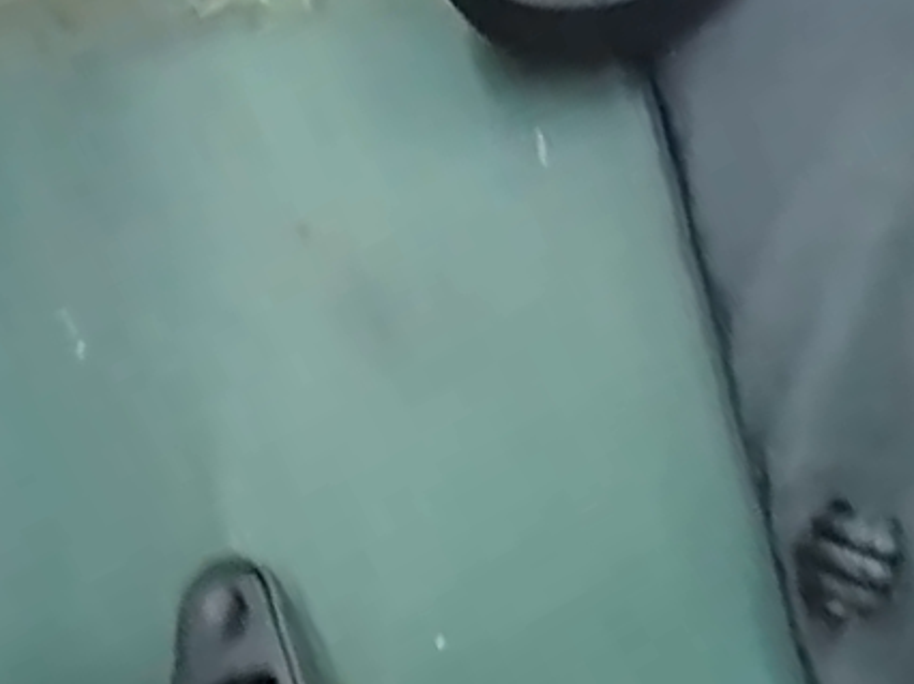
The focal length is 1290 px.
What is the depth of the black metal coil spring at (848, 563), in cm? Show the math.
Endpoints: (837, 497), (837, 629)
Physical span ≈ 6.2 cm
Apparent span = 629 - 497 = 132 px
Distance = focal length × physical span / apparent span = 1290 × 6.2 / 132 = 60.6 cm
